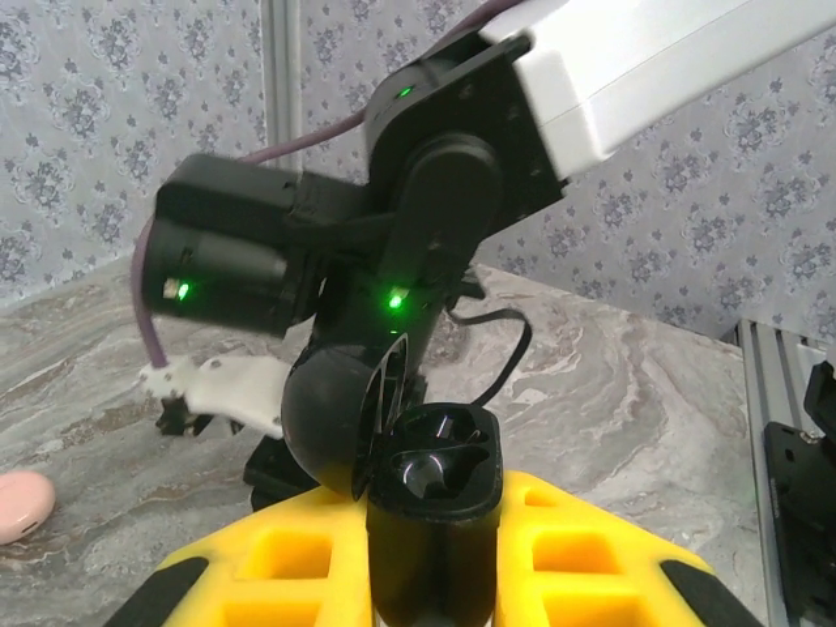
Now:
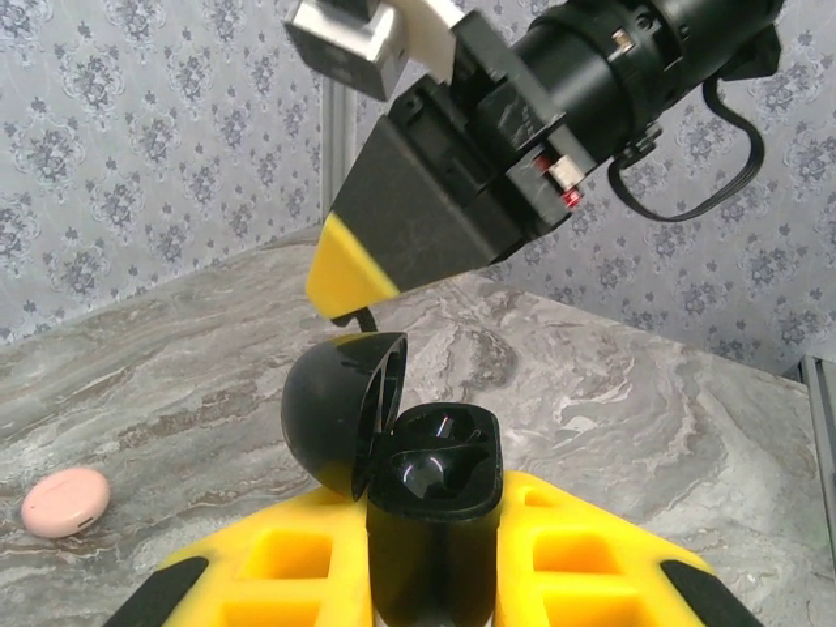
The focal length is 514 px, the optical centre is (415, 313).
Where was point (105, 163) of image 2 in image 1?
[25, 140]
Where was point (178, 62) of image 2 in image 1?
[99, 26]
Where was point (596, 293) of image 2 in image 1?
[547, 262]
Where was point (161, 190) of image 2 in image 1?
[91, 166]
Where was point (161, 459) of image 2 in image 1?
[108, 455]
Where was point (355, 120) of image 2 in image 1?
[300, 87]
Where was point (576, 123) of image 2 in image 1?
moved
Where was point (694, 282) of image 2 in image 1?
[640, 251]
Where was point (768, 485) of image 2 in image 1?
[704, 446]
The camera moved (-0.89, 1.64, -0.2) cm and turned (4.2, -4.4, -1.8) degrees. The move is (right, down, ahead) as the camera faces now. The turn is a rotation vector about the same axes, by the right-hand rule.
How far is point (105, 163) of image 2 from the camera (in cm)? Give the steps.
In image 1: (25, 140)
Lens distortion: small
Without the rotation = (25, 140) rotated by (-4.2, 4.4, 1.8) degrees = (96, 178)
Shift in y = 178 − 163 = 15 px
Pixels from centre = 178 − 313 = -135 px
Depth = (focal length × move down − pixels from centre × move ahead) / shift = (514 × 1.64 − (-135) × (-0.2)) / 15 = (842.96 − 27) / 15 = 815.96 / 15 = 54.4 cm
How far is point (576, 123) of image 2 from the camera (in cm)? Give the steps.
In image 1: it moved, so can't triangulate
Estimated depth ≈ 16.3 cm
